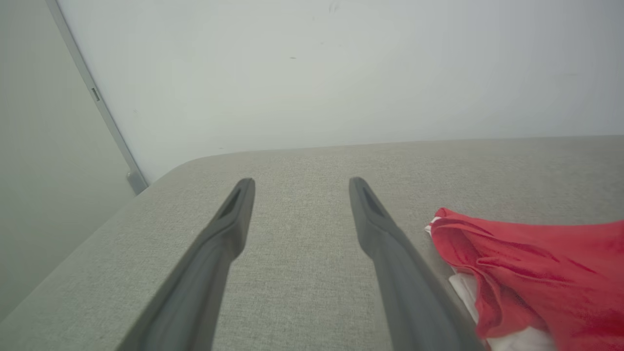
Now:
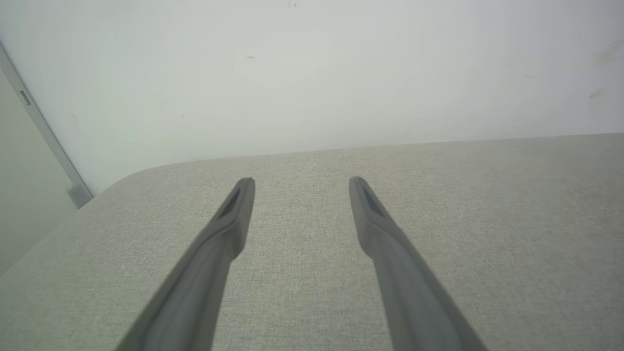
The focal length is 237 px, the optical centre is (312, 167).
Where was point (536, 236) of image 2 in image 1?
[566, 223]
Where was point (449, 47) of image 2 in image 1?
[487, 44]
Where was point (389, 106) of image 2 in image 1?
[424, 103]
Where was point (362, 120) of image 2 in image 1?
[397, 117]
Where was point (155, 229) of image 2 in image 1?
[216, 205]
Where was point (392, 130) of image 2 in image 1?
[426, 128]
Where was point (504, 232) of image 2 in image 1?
[534, 218]
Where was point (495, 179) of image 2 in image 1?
[528, 172]
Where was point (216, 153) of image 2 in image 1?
[257, 146]
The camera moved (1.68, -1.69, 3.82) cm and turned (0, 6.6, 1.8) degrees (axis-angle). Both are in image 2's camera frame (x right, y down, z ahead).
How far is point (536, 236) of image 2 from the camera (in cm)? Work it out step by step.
Same point in image 1: (566, 223)
Lens distortion: too large to triangulate
Estimated depth ≈ 22.0 cm
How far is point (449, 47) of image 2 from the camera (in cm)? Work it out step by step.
Same point in image 1: (487, 44)
Lens distortion: too large to triangulate
Estimated depth ≈ 52.1 cm
